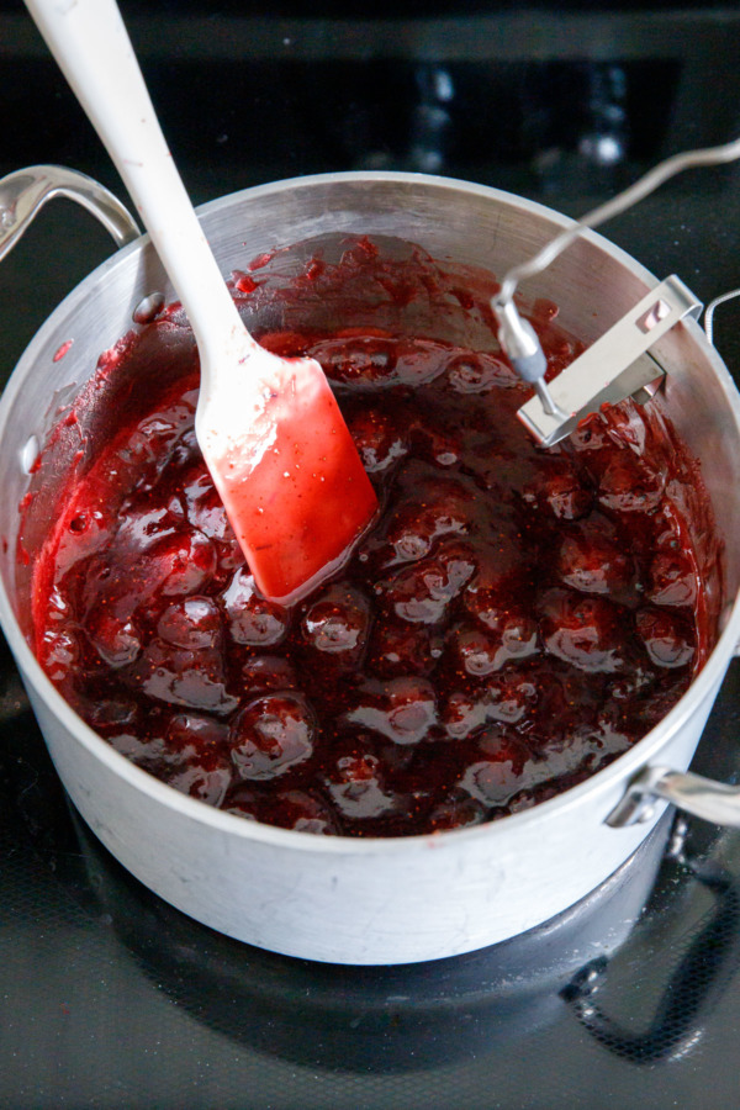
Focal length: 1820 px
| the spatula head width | 0.045 metres. |
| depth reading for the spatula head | 0.573 metres. |
